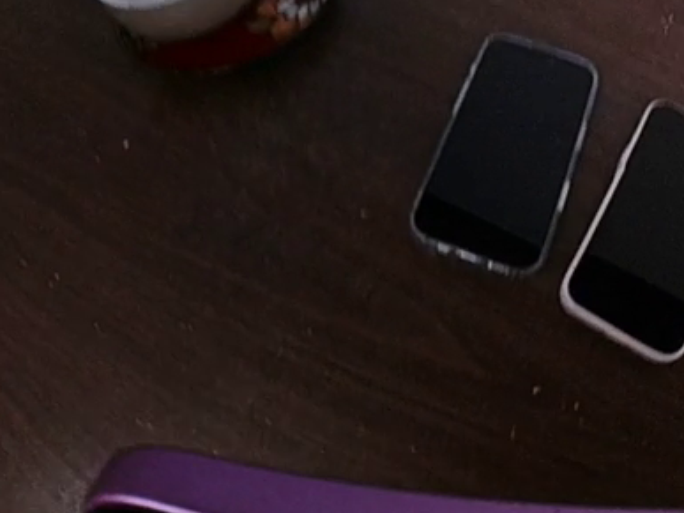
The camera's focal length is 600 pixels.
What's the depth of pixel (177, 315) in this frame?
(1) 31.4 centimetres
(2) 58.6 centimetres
1
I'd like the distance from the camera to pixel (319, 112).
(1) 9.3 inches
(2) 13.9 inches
2
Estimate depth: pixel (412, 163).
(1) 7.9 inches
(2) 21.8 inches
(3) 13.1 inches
3
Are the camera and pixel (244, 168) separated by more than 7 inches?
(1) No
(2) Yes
2
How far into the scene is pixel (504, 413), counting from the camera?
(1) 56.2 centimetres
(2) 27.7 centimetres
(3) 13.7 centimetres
2
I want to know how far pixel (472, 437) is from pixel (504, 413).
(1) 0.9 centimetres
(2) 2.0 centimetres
2
